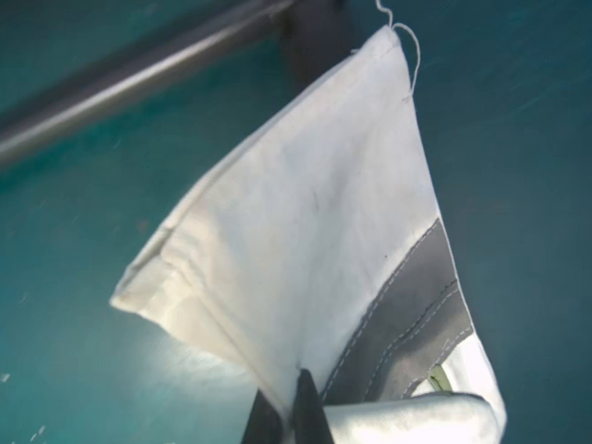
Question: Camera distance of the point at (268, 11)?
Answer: 14.9 cm

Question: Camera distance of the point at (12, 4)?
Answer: 18.3 cm

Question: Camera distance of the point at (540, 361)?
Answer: 20.4 cm

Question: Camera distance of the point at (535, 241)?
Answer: 19.2 cm

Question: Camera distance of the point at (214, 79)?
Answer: 18.4 cm

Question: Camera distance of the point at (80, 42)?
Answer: 18.5 cm

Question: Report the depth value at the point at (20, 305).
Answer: 21.5 cm

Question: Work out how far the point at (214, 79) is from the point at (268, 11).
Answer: 5.3 cm

